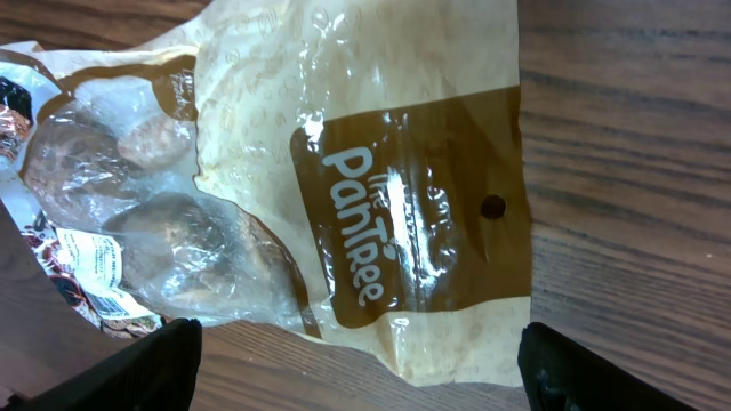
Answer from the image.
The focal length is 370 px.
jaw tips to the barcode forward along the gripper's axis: 66mm
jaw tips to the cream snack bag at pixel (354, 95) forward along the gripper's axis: 28mm
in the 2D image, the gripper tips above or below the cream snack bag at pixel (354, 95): below
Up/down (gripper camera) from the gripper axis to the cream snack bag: up
